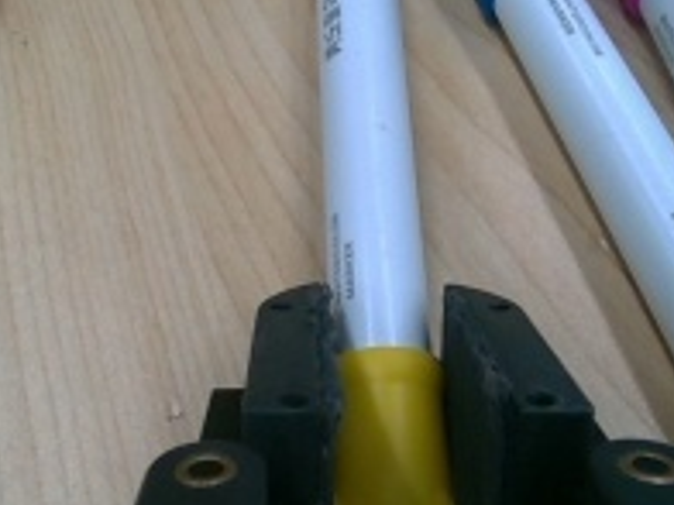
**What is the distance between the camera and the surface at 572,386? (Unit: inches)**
That's 2.9 inches.

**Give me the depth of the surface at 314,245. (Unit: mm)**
Depth: 124 millimetres.

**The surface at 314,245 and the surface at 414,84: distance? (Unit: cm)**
It's about 3.9 centimetres.

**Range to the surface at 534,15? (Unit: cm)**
About 13.3 centimetres.

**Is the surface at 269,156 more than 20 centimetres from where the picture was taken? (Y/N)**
N

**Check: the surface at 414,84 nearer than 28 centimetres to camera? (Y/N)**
Y

